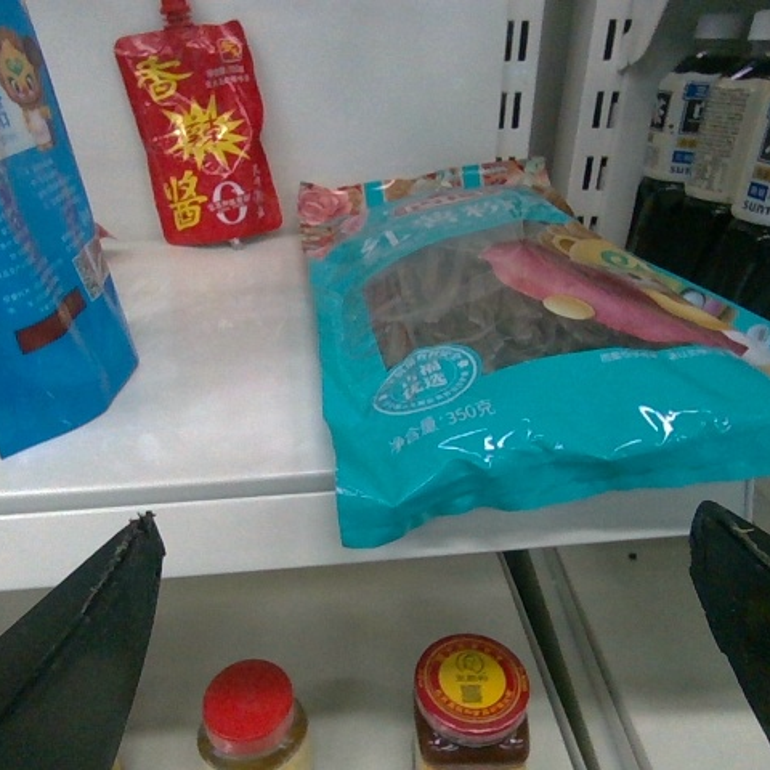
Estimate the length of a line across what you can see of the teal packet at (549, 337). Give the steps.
Actual size ≈ 20.1 cm
Edges: (321, 367), (749, 312)
Size in pixels = √((749 − 321)² + (367 − 312)²) = 432 px
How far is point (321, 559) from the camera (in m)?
0.24
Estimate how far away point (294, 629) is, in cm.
54.9
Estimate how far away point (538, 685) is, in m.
0.50
